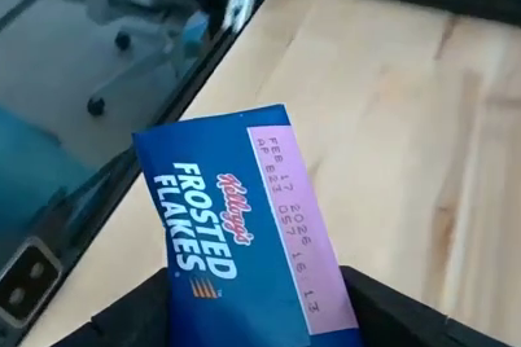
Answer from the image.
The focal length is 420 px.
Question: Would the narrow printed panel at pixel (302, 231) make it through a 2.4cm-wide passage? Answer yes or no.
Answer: Yes.

